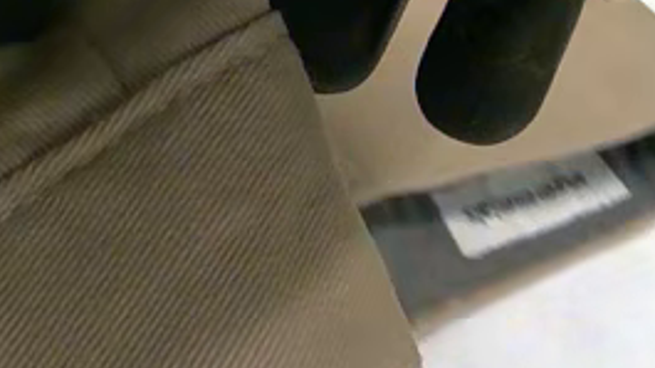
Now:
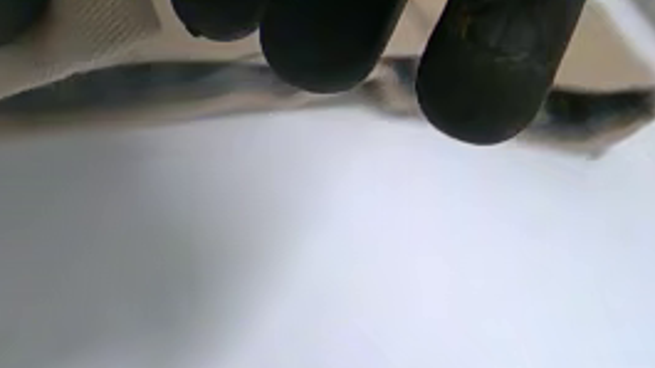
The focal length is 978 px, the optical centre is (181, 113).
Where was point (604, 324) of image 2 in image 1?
out of view
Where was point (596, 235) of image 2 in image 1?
out of view
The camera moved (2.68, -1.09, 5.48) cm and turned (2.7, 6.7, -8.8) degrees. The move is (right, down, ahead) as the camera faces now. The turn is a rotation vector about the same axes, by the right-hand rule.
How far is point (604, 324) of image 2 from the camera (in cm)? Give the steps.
Same point in image 1: out of view, so can't triangulate
Depth by eye: about 29.8 cm
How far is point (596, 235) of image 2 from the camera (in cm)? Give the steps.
Same point in image 1: out of view, so can't triangulate
Depth by eye: about 33.1 cm
